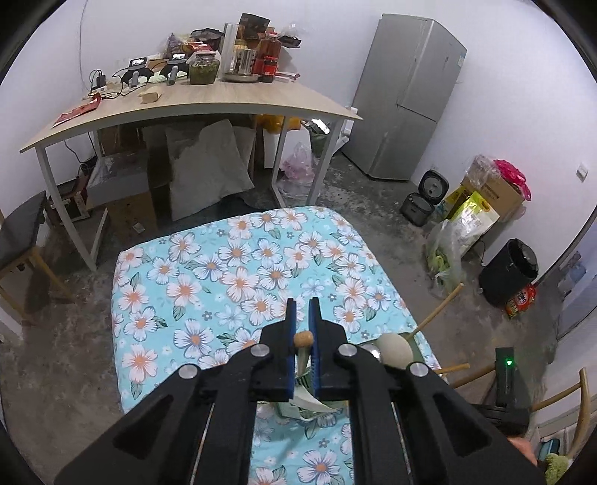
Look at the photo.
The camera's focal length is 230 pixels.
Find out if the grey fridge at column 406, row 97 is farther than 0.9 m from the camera Yes.
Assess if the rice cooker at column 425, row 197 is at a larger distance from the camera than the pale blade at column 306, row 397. Yes.
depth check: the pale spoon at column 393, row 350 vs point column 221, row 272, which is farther The more distant is point column 221, row 272.
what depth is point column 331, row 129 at 0.741 m or so.
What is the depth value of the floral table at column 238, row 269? Close to 0.435 m.
